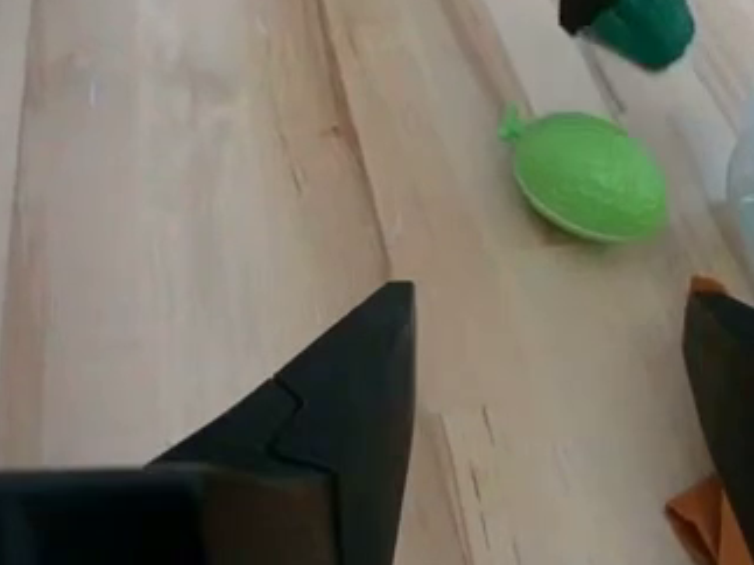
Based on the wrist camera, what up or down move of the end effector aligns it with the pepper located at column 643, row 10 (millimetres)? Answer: up 13
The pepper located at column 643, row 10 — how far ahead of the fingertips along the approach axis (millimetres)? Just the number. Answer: 244
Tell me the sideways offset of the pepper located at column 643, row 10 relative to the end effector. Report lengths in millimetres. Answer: right 63
